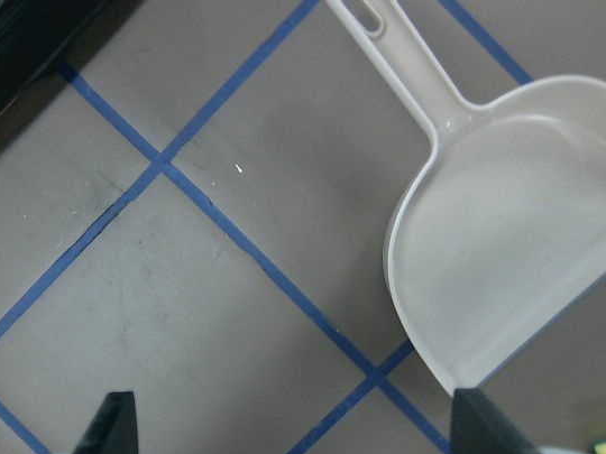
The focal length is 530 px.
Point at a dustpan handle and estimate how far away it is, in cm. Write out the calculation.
Position in the image: (393, 44)
Edges: (382, 73), (423, 42)
Span in pixels = √((423 − 382)² + (73 − 42)²) = 51 px
Real span ≈ 3.0 cm
Depth = focal length × real span / span in pixels = 530 × 3.0 / 51 = 31.2 cm
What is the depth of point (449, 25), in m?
0.40
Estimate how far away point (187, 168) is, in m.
0.41
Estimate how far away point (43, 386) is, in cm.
42.8
